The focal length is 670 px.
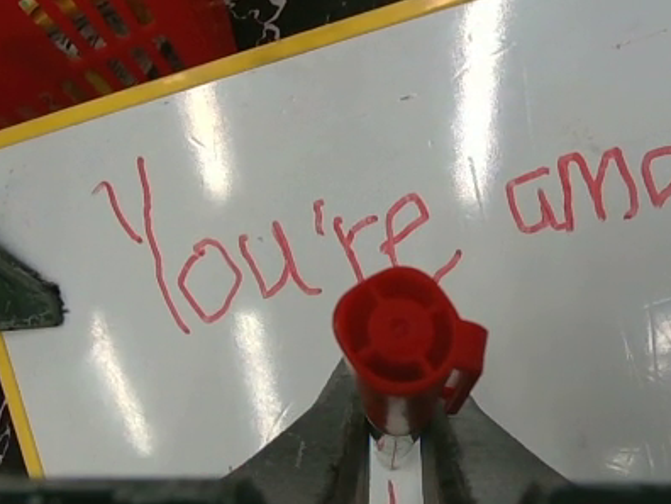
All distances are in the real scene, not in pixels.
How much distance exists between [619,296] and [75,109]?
0.629ft

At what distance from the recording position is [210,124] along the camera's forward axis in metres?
0.23

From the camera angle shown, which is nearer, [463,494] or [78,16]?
[463,494]

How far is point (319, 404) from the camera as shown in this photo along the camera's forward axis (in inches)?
4.36

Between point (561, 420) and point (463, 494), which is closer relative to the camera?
point (463, 494)

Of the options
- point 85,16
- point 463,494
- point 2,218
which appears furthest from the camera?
point 85,16

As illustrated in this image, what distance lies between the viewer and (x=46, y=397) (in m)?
0.26

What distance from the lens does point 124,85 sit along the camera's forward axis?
1.334 ft

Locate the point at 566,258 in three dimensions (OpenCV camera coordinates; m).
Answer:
(0.070, 0.002, 0.196)

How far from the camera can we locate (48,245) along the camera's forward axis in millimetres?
250

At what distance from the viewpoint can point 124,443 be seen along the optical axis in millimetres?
248

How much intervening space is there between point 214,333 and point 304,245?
0.04m

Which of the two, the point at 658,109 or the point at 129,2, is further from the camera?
the point at 129,2

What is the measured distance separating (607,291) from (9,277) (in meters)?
0.20

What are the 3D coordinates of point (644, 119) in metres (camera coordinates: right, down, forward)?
(0.090, -0.039, 0.187)

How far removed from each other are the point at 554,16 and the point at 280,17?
385 millimetres

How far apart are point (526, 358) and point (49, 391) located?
0.573ft

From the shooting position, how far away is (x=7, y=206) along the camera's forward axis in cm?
25.4

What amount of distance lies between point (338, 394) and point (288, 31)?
46.0 centimetres

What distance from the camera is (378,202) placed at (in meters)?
0.21

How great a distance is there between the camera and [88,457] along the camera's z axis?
25.3 centimetres

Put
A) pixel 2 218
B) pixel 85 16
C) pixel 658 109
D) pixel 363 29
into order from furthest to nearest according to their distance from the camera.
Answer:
pixel 85 16, pixel 2 218, pixel 363 29, pixel 658 109

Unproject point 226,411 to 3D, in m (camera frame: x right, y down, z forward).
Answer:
(-0.038, 0.056, 0.235)
